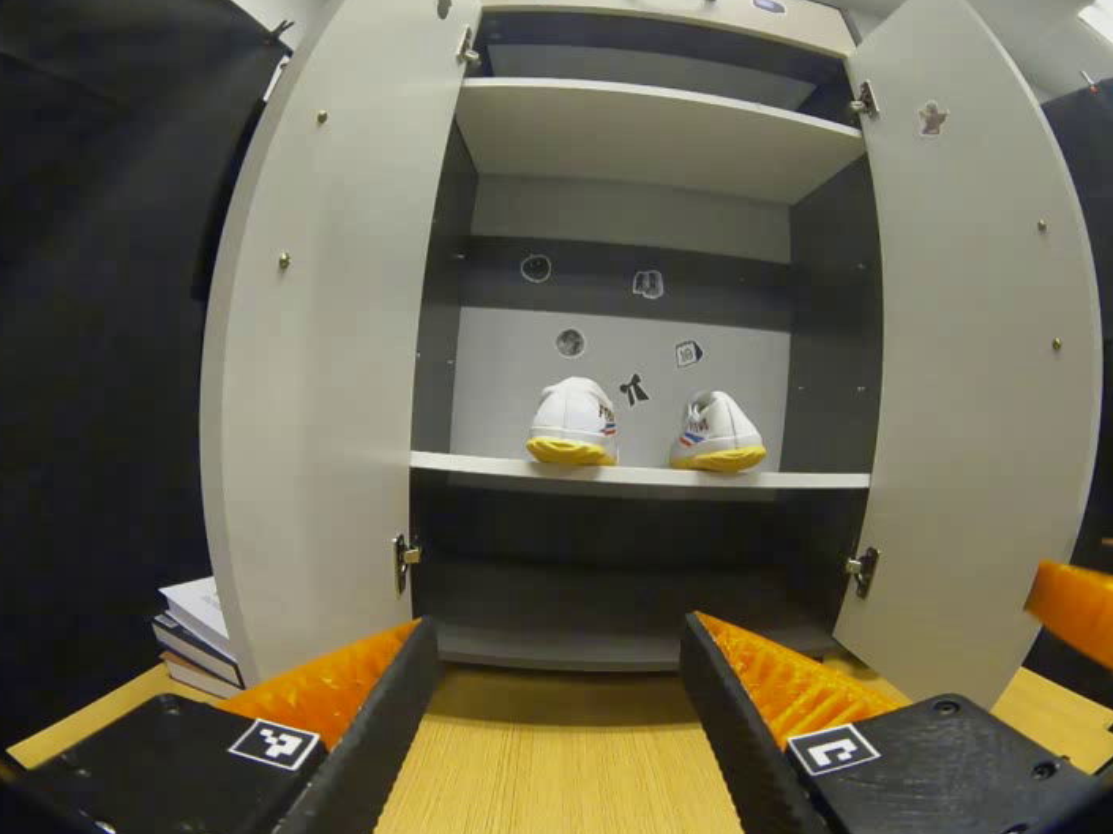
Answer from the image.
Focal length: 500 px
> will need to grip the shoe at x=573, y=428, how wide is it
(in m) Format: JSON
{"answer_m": 0.067}
